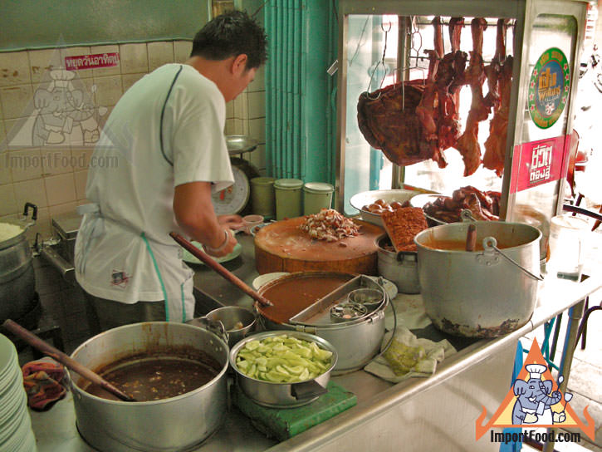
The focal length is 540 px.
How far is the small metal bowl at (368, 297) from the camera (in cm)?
182.4
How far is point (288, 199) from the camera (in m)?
3.227
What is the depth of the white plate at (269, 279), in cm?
213.9
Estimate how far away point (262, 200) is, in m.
3.416
